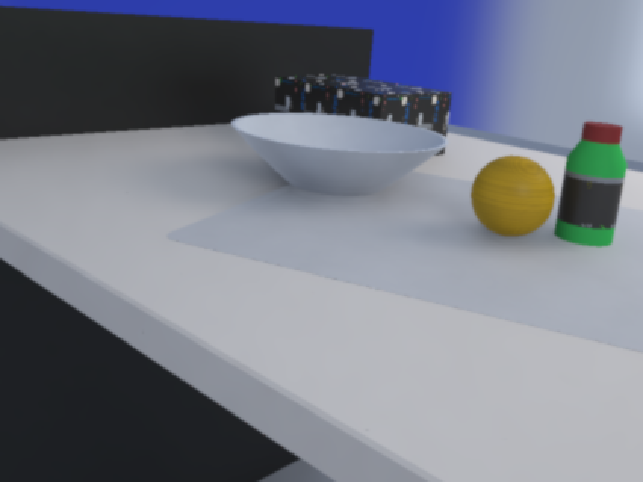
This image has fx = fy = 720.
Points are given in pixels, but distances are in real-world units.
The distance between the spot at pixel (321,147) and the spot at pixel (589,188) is 0.304 metres.
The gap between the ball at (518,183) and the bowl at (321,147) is 0.057 metres.
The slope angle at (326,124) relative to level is 45°.
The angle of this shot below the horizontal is 18°.
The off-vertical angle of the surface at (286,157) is 47°.
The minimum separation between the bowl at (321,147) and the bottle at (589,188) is 0.112 metres.
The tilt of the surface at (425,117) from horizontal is 90°.
